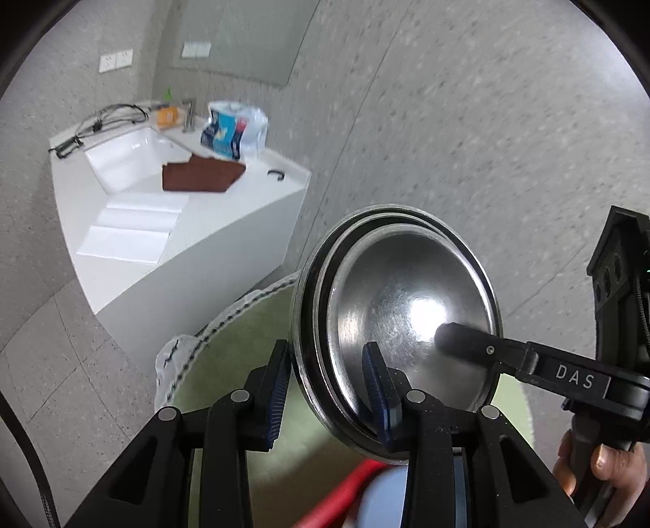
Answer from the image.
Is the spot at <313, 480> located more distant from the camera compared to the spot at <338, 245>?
Yep
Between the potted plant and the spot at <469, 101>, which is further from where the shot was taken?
Potted plant not found
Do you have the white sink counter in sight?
Yep
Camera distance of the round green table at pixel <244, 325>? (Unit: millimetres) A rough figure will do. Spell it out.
Three hundred five millimetres
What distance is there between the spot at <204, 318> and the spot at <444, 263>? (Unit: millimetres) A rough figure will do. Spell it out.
Six hundred eighty-five millimetres
